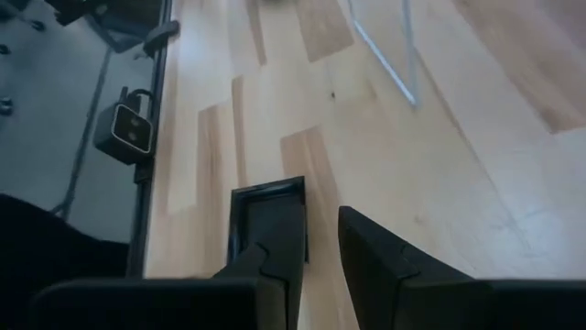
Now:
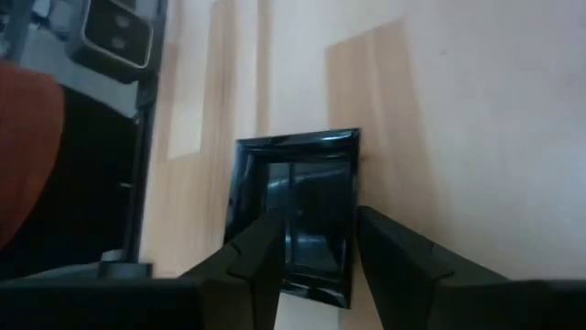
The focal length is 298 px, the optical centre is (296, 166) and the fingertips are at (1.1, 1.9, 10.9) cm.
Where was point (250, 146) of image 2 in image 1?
[240, 192]
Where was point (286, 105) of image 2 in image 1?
[257, 169]
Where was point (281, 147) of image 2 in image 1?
[258, 191]
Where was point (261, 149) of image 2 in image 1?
[247, 193]
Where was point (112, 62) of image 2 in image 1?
[129, 149]
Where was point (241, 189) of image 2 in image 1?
[237, 219]
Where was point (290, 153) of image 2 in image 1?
[263, 195]
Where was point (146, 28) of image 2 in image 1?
[149, 127]
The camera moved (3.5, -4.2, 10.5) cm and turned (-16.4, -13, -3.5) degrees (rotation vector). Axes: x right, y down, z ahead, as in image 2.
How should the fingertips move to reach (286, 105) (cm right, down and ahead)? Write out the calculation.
Same point in image 1: (257, 169)
Lens distortion: small
Without the rotation = (257, 169) rotated by (16.4, 13, 3.5) degrees = (328, 81)
Parallax in x = 328 - 286 = 42 px
Pixels from centre = 328 - 296 = 32 px
Depth = (focal length × move right - pixels from centre × move ahead) / parallax = (298 × 3.5 - 32 × 10.5) / 42 = (1043 - 336) / 42 = 707 / 42 = 16.8 cm
Right of the camera = (x - centre x) × depth / focal length = (286 - 296) × 16.8 / 298 = -0.6 cm
Down from the camera = (y - centre y) × depth / focal length = (105 - 166) × 16.8 / 298 = -3.4 cm
From the fingertips = (right, down, depth) - fingertips = (-0.6, -3.4, 16.8) - (1.1, 1.9, 10.9) = (-1.7, -5.3, 5.9) cm
If I closed now, would that point be between the fingertips? no
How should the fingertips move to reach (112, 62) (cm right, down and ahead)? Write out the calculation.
Same point in image 1: (129, 149)
Lens distortion: small
Without the rotation = (129, 149) rotated by (16.4, 13, 3.5) degrees = (206, 57)
Parallax in x = 206 - 112 = 94 px
Pixels from centre = 206 - 296 = -90 px
Depth = (focal length × move right - pixels from centre × move ahead) / parallax = (298 × 3.5 - (-90) × 10.5) / 94 = (1043 - (-945)) / 94 = 1988 / 94 = 21.1 cm
Right of the camera ≈ -13.2 cm
Down from the camera ≈ -7.4 cm
From the fingertips = (right, down, depth) - fingertips = (-13.2, -7.4, 21.1) - (1.1, 1.9, 10.9) = (-14.3, -9.3, 10.2) cm
If I closed now, would that point be between the fingertips? no
